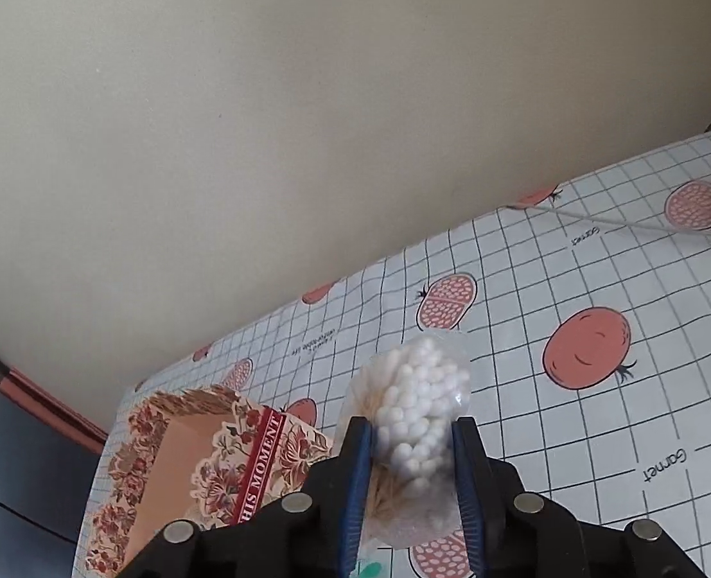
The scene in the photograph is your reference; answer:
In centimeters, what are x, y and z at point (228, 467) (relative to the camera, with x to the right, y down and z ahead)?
(-9.2, 12.0, 24.5)

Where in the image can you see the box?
(187, 467)

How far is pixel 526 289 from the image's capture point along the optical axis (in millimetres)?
317

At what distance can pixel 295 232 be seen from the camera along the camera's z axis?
556 mm

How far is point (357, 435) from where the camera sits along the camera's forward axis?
0.331ft

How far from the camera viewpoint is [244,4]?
0.339m

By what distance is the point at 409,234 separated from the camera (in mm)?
529

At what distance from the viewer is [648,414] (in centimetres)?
18.7

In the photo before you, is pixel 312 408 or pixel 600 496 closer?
pixel 600 496

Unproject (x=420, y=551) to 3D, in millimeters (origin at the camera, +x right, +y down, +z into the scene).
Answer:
(40, 180, 226)

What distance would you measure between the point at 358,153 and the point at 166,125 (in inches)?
10.43

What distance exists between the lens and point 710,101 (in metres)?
0.290

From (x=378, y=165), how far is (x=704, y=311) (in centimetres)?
38.1

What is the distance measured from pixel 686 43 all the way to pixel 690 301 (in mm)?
320

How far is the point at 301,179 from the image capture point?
495 mm

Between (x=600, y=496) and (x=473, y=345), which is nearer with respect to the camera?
(x=600, y=496)

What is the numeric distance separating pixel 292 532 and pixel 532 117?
451 millimetres
